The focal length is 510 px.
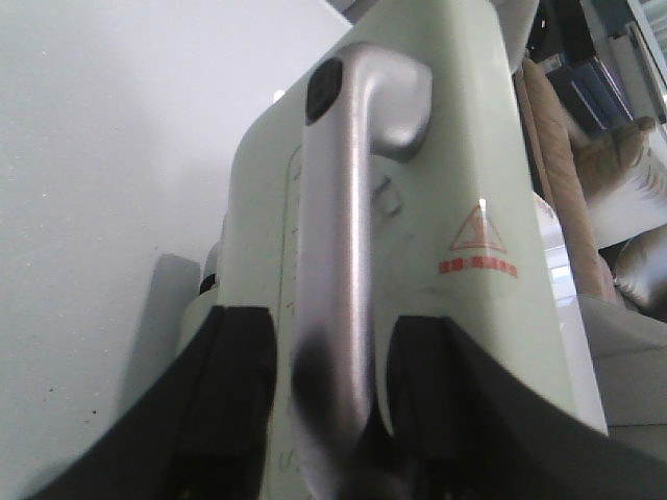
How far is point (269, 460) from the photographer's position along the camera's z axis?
0.162m

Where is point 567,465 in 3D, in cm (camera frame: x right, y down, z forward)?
(3.0, 3.1, 6.7)

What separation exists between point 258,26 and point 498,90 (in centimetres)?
39.1

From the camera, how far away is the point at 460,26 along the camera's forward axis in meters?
0.161

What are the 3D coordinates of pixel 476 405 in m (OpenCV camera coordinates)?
(0.023, 0.029, 0.083)

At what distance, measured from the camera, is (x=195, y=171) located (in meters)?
0.385

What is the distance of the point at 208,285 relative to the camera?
34.1 cm

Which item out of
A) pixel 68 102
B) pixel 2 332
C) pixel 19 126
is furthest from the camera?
pixel 68 102

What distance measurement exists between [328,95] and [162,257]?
0.838ft

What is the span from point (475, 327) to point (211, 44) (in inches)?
15.40

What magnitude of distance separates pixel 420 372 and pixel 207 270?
0.929ft

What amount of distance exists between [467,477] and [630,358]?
1068 mm

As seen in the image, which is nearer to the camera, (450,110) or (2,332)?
(450,110)

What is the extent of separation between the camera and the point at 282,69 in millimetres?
507

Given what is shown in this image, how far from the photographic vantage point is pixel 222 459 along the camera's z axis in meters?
0.072

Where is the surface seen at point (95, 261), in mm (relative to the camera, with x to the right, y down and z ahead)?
(-142, 21, 306)

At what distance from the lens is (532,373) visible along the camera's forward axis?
12.6 cm

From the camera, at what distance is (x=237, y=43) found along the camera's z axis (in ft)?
1.535

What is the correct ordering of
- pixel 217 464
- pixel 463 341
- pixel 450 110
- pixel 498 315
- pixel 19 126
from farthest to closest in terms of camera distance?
pixel 19 126 → pixel 450 110 → pixel 498 315 → pixel 463 341 → pixel 217 464

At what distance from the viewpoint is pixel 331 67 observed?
0.121 m

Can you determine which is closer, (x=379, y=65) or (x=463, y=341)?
(x=463, y=341)

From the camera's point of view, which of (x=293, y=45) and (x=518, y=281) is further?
(x=293, y=45)

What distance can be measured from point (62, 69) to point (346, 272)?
0.309m
